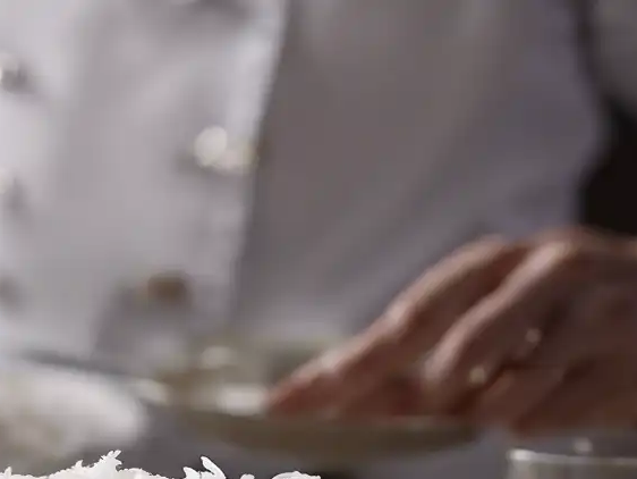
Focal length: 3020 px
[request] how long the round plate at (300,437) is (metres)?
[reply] 0.17 m.
